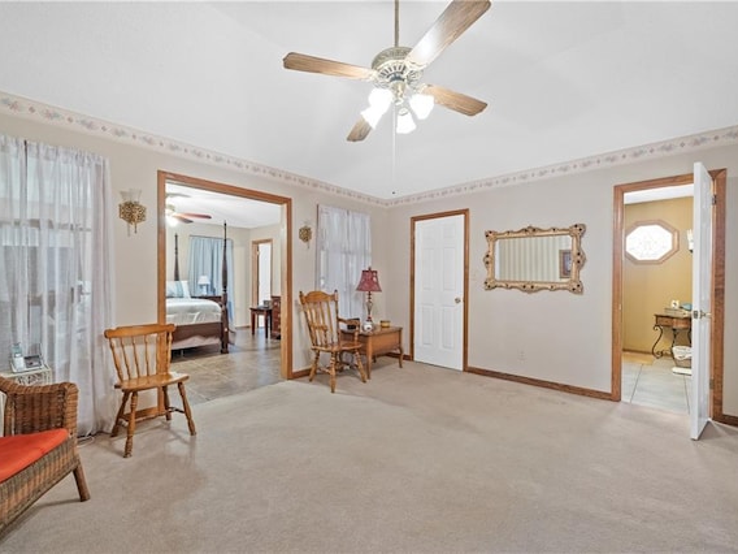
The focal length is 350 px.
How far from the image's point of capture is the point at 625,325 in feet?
19.5

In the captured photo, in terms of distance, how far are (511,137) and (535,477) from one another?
9.55 feet

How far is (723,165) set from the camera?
2993mm

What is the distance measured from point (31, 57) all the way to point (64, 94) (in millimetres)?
311

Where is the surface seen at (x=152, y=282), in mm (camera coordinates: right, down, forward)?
(-1898, 53, 2992)

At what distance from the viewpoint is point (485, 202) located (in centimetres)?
439

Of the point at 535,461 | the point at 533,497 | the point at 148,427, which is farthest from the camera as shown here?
the point at 148,427

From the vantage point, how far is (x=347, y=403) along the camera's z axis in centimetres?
333

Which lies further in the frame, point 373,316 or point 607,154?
point 373,316

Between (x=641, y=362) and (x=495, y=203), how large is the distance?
3324 millimetres

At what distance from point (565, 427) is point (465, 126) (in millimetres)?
2764

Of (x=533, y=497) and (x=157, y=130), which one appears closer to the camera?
(x=533, y=497)

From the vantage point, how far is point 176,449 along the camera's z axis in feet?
7.93

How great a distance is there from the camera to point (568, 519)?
1.76 meters

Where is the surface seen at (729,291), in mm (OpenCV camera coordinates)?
(3008, 127, 2964)

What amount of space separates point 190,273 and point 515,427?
7424 millimetres

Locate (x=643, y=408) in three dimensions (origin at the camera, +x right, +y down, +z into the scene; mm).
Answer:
(2544, 1225, 3271)

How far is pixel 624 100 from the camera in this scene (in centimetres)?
277

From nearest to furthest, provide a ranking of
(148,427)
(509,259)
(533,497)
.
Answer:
1. (533,497)
2. (148,427)
3. (509,259)

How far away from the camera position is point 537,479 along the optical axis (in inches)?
82.7

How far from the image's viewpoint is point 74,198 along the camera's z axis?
2528mm

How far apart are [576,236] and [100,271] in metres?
4.43

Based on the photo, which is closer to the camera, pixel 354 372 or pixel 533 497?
pixel 533 497
